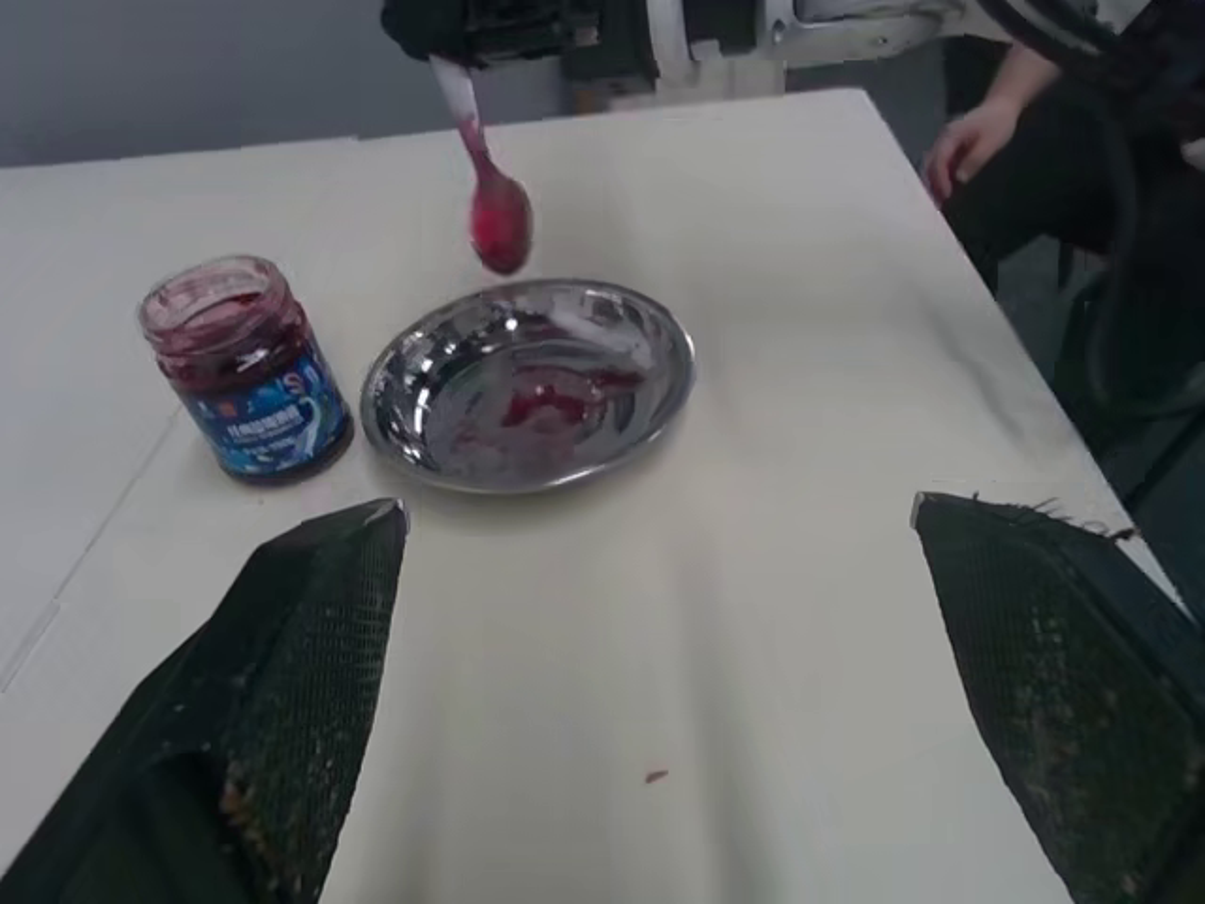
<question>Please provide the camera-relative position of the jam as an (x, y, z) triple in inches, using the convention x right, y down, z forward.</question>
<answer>(-5.2, -1.8, 10.6)</answer>
